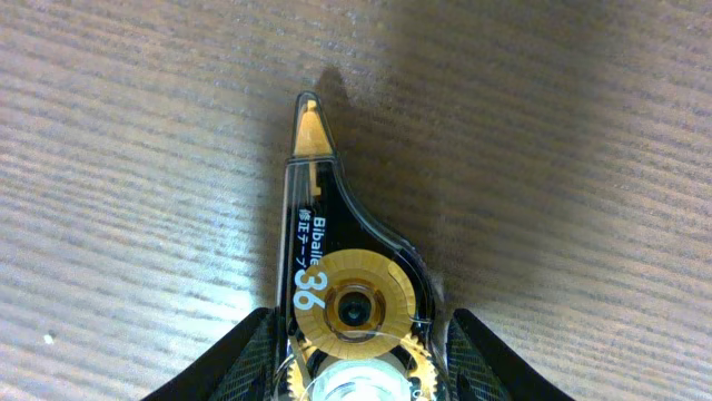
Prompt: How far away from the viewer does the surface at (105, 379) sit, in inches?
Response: I'd estimate 4.3 in.

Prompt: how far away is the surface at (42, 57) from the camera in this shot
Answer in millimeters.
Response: Its depth is about 89 mm.

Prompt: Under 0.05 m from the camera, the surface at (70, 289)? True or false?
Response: false

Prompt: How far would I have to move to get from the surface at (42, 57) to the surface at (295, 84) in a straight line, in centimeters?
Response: Around 6.3 cm.

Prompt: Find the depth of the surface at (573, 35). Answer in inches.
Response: Maybe 3.3 in.

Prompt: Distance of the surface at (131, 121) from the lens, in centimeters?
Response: 9.2 cm, roughly.

